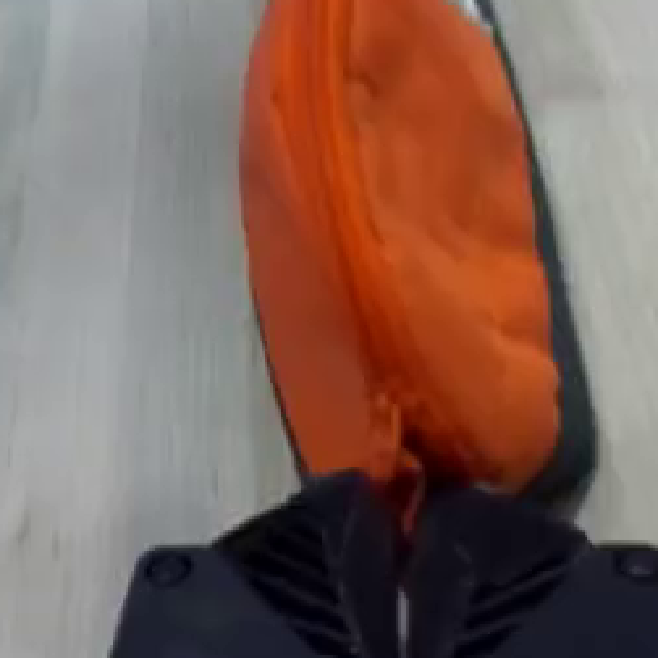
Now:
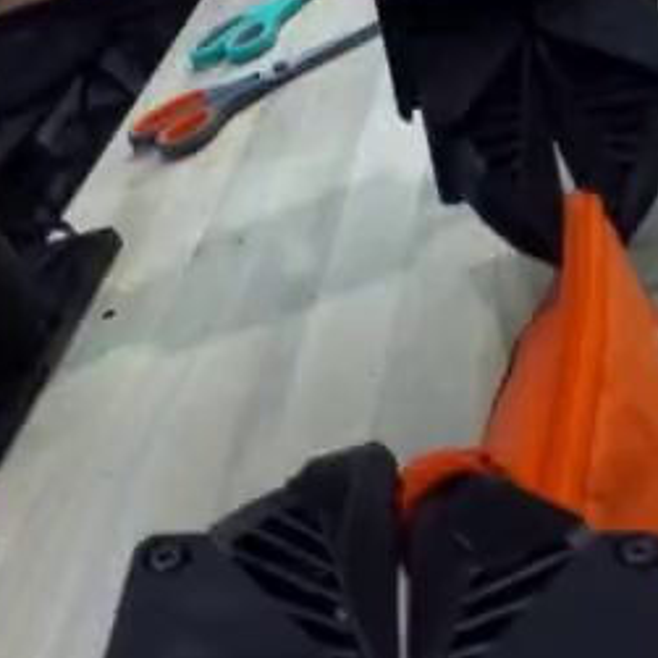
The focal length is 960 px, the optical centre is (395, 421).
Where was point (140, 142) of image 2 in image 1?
out of view
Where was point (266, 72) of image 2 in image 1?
out of view
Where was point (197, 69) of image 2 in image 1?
out of view
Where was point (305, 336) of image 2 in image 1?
[52, 12]
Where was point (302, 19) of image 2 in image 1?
out of view
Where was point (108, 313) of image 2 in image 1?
out of view
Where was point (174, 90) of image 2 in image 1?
out of view
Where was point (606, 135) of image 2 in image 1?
out of view
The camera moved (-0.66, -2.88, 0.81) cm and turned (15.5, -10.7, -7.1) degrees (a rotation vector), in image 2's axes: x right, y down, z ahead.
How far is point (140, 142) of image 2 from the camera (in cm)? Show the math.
Same point in image 1: out of view, so can't triangulate
Depth by eye: about 70.1 cm
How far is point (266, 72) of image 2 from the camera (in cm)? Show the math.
Same point in image 1: out of view, so can't triangulate
Depth by eye: about 71.2 cm
